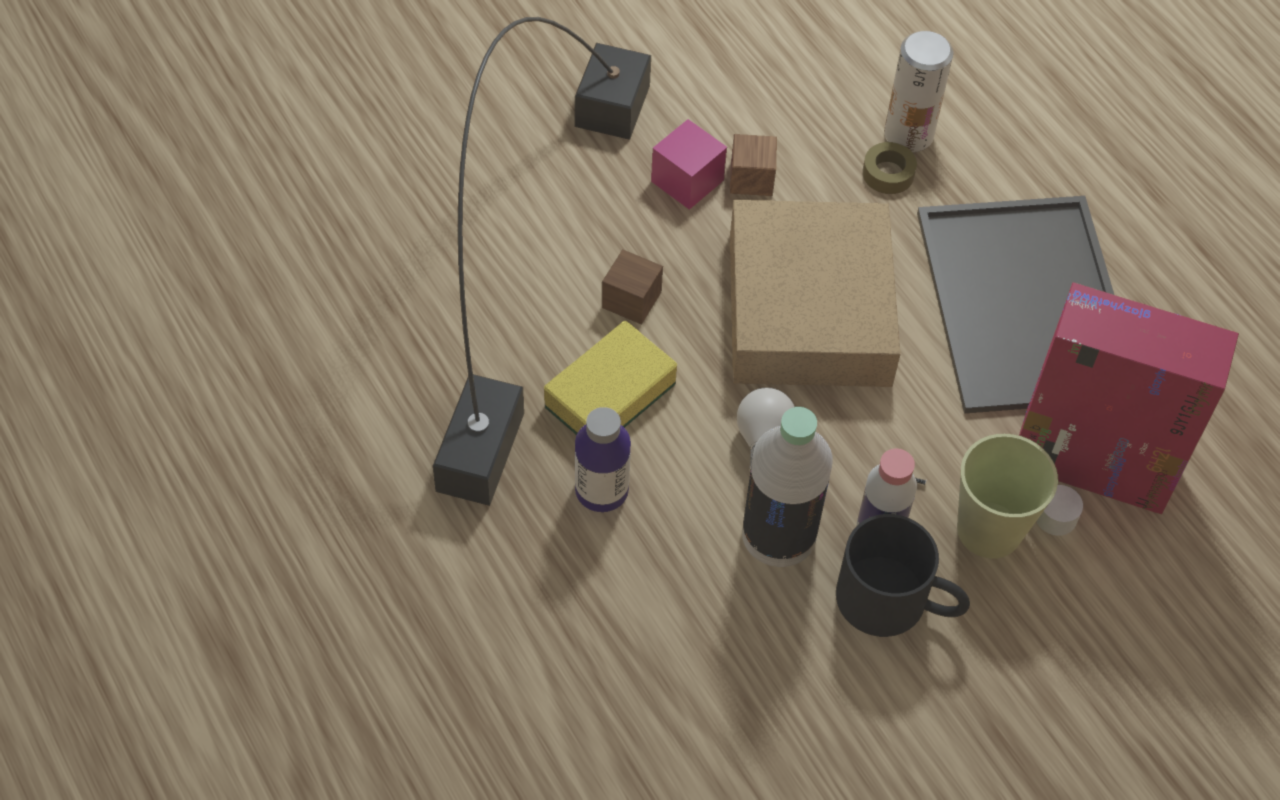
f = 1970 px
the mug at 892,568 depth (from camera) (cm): 179
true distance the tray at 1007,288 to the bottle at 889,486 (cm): 34
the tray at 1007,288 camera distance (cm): 197
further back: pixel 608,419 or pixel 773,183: pixel 773,183
